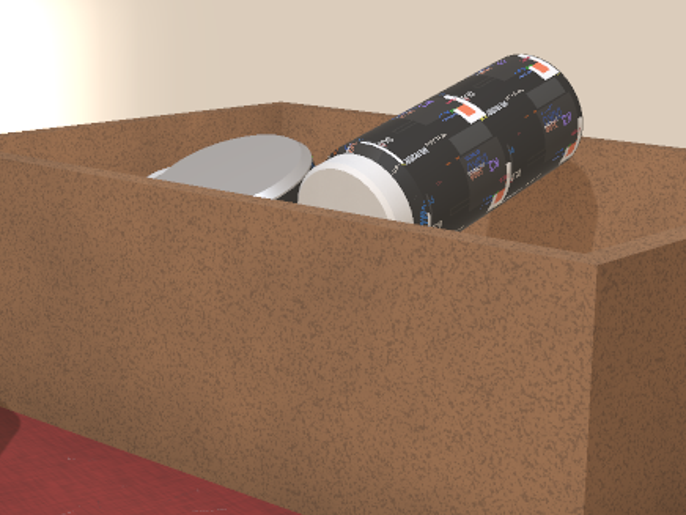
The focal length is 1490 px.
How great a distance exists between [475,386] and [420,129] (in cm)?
17.1

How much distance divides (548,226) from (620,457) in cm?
28.8

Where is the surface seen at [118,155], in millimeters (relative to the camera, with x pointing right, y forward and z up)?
(-121, 803, 55)

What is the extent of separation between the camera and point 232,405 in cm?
60.0

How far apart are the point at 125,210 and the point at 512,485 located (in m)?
0.211

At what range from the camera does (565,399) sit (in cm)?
49.4

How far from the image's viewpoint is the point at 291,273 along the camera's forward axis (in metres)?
0.567

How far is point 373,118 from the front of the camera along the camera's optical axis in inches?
33.48

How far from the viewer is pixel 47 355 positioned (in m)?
0.675

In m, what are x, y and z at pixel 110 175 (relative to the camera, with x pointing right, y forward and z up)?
(-0.099, 0.634, 0.035)

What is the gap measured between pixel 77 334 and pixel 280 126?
0.276 metres

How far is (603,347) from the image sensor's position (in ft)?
1.605

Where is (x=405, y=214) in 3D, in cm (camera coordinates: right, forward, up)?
(2.6, 62.9, 1.8)

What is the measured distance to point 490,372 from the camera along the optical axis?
0.512m

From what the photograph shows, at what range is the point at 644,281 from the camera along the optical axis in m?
0.503

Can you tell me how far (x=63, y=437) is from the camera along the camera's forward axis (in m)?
0.666
